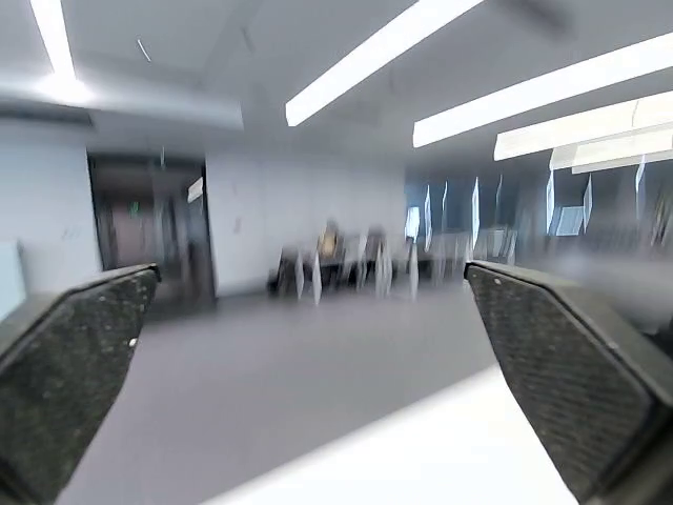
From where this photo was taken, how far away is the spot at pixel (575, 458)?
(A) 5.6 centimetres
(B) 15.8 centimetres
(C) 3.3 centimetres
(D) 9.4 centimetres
A
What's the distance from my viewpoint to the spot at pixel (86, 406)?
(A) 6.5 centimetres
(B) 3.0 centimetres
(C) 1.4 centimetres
A
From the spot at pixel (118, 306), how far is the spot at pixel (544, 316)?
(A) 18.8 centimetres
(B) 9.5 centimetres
B
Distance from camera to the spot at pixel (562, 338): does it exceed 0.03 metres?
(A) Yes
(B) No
A
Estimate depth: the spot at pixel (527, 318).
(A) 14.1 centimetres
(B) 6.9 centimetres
B
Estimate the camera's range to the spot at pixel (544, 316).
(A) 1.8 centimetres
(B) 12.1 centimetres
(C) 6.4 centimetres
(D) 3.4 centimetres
C
